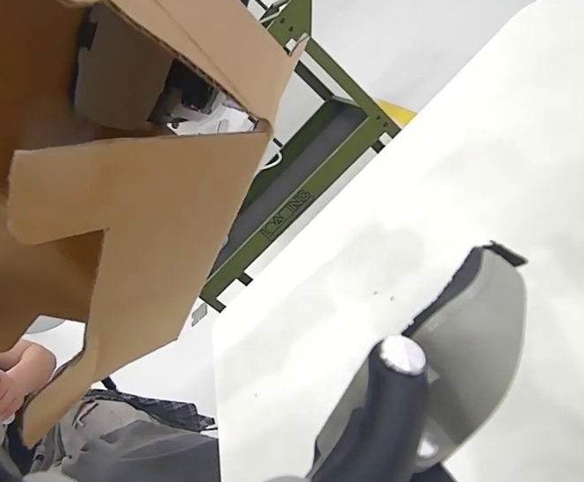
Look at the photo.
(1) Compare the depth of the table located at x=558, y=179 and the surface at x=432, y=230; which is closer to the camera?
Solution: Looks like the table located at x=558, y=179.
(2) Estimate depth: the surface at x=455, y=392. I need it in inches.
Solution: It's roughly 3.5 inches from the lens.
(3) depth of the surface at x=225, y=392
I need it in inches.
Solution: Roughly 20.8 inches from the viewpoint.
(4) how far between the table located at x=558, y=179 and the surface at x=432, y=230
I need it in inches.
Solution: They're about 4.2 inches apart.
